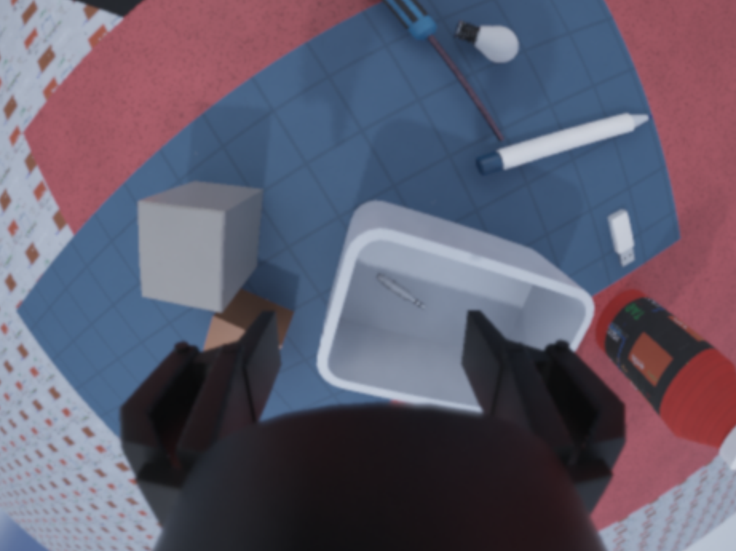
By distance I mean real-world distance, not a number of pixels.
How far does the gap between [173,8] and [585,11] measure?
0.859 feet

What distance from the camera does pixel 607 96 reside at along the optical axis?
0.189 meters

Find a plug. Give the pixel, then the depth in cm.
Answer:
(398, 289), 22.7 cm

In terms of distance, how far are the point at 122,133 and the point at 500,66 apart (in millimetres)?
244

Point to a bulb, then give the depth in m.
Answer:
(489, 40), 0.165 m

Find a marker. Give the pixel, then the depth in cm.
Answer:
(557,142), 19.1 cm

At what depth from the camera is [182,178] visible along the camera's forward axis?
0.686 feet

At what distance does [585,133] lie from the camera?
18.8 centimetres

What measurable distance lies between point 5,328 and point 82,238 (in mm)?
1549

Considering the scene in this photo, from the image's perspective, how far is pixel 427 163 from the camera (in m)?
0.209

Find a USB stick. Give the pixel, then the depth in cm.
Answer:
(621, 237), 21.7 cm

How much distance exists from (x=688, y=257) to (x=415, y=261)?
0.242 meters

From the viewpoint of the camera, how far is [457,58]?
0.185m

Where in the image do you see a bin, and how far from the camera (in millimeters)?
(430, 337), 248 millimeters

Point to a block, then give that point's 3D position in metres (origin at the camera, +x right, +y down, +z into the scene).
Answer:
[198, 243], at (-0.077, -0.015, 0.156)

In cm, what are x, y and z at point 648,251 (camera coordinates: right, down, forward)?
(21.5, -1.9, 22.8)

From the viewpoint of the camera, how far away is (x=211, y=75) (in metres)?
0.188

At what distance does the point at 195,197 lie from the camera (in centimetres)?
17.0

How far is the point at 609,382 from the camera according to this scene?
275 mm

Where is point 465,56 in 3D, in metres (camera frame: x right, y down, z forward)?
(0.057, -0.127, 0.185)

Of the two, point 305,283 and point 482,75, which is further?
point 305,283
